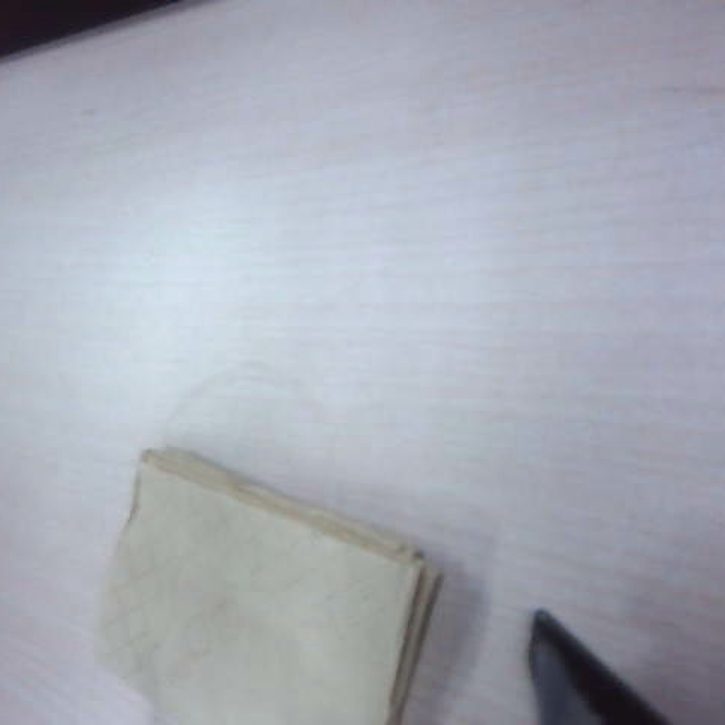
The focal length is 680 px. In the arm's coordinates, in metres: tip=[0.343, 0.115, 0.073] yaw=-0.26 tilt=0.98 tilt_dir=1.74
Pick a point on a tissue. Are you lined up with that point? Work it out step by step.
Tissue: pixel (271, 606)
Spot straight below the gripper: (364, 618)
Error right in the image ≈ -0.021 m
Error up in the image ≈ 0.001 m
Image right, in the arm's axes = (cos(yaw), sin(yaw)) = (cos(-0.26), sin(-0.26)) = (0.966, -0.257)
Image up, in the arm's axes = (-sin(yaw), cos(yaw)) = (0.257, 0.966)
Move = error right × image right + error up × image up = -0.021 × (0.966, -0.257) + 0.001 × (0.257, 0.966) = (-0.020, 0.006) m
New position = tip + move = (0.343, 0.115) + (-0.020, 0.006) = (0.323, 0.121) m
Length of the move = √((-0.020)² + 0.006²) = 0.021 m
Lined up (within 0.02 m)? 0.021 ≥ 0.02, so no
